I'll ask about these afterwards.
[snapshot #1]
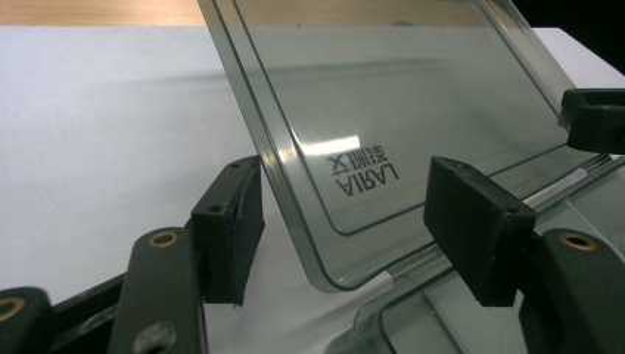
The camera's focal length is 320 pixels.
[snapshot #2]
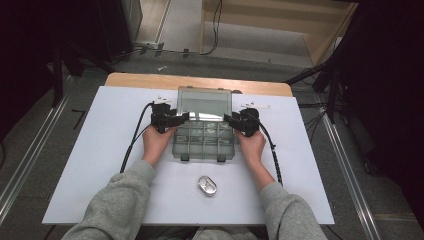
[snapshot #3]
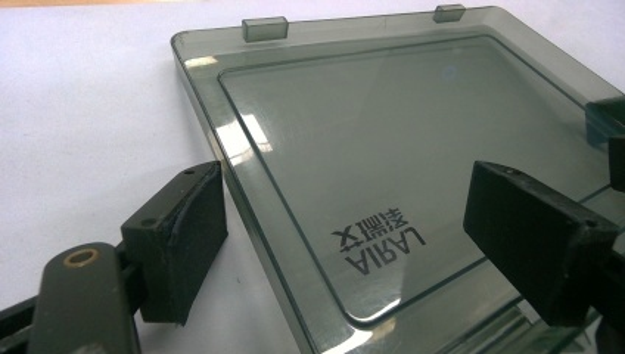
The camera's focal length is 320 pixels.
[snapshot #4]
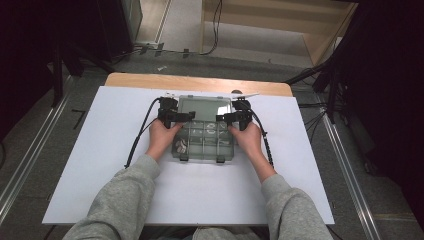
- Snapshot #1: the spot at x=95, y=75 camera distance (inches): 5.6
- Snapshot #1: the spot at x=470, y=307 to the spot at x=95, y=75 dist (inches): 7.4
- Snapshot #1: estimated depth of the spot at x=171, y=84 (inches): 6.0
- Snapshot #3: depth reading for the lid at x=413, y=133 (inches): 5.6
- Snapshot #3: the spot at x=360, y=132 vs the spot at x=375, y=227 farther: spot at x=360, y=132
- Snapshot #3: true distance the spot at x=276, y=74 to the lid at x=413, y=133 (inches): 2.6
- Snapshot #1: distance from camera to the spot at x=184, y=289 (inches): 2.1
